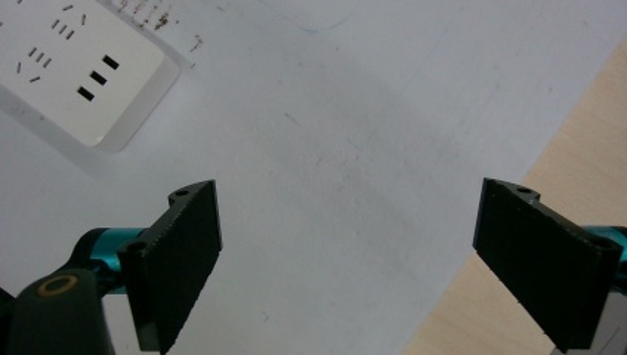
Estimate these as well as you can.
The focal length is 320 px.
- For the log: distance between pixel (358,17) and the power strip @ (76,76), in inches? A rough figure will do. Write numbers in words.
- eight inches
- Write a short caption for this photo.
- Open gripper near a white power strip
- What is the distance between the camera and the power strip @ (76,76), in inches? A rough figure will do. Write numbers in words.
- nine inches
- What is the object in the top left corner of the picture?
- It is a white power strip with outlet slots and three USB ports.
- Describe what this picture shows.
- Two black gripper fingers with teal parts are spread open above a scuffed white surface, with a white power strip at the upper left and a light wood surface along the right side.
